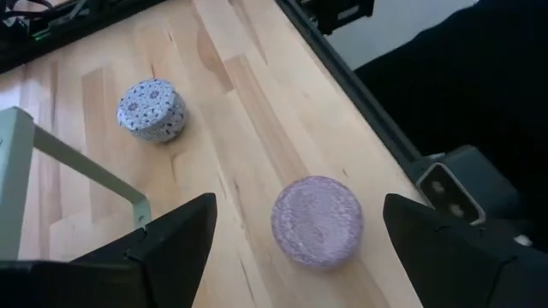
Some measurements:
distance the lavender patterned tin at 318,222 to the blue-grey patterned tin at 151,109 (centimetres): 18
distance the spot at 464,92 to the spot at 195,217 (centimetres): 47
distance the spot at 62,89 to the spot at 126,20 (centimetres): 13
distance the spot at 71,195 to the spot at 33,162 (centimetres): 8
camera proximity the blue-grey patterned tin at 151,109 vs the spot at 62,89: blue-grey patterned tin at 151,109
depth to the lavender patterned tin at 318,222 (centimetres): 18
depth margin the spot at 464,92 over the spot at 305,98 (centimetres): 14
